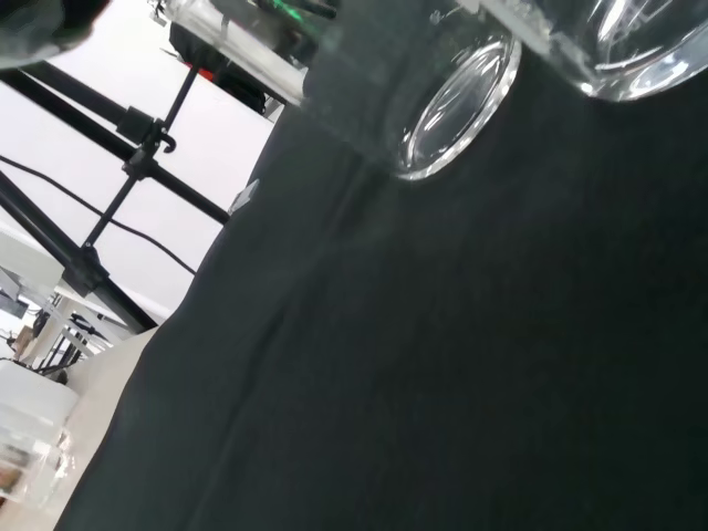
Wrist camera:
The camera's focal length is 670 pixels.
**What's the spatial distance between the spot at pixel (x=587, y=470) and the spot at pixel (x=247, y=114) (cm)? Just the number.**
227.5

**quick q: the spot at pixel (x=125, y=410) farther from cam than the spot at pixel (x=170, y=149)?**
no

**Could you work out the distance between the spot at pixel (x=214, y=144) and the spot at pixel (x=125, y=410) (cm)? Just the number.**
180.1

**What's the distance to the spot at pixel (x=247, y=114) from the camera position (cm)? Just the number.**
228.0

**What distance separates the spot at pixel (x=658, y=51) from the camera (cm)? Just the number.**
13.8

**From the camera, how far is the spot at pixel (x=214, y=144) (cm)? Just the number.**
214.3

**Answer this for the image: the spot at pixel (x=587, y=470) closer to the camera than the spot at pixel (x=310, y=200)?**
yes

